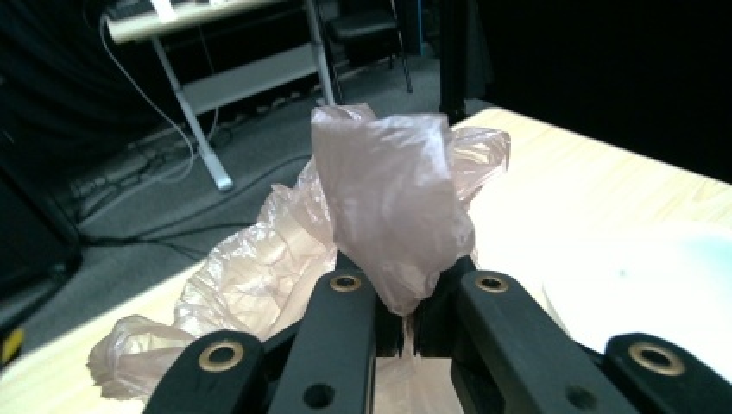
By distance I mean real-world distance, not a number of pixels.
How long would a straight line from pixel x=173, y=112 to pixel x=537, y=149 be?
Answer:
207.6 cm.
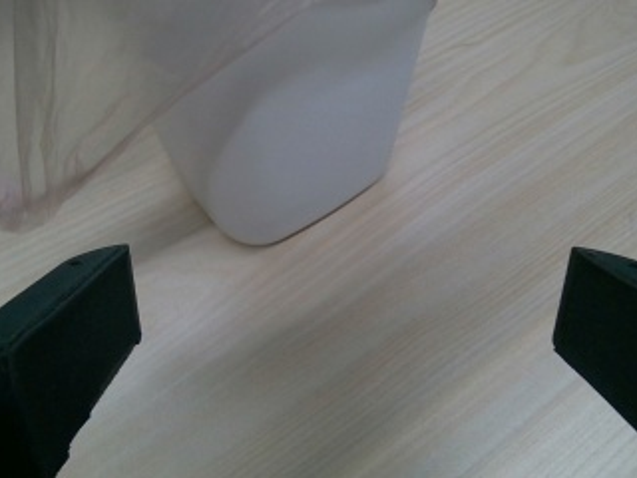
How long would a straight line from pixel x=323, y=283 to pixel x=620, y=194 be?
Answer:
16.7 cm.
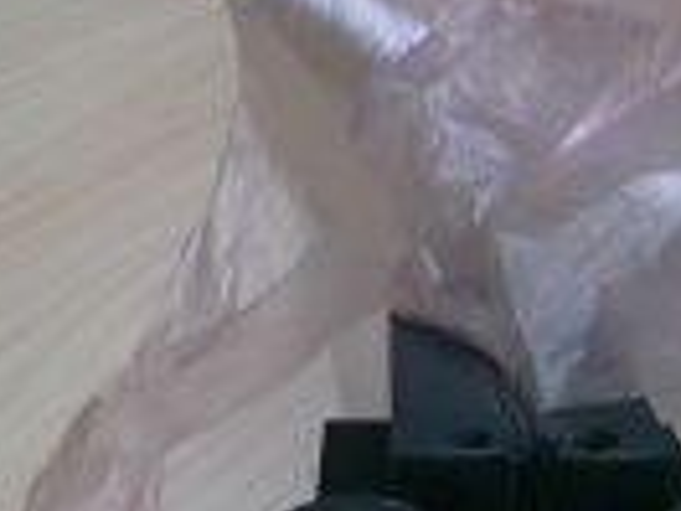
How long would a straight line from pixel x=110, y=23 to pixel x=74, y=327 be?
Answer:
18.8 cm.
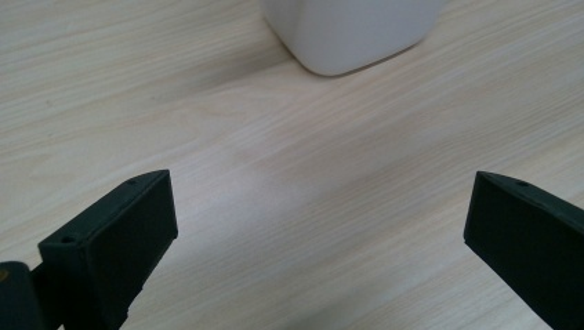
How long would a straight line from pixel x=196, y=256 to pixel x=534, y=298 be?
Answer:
12.8 cm.
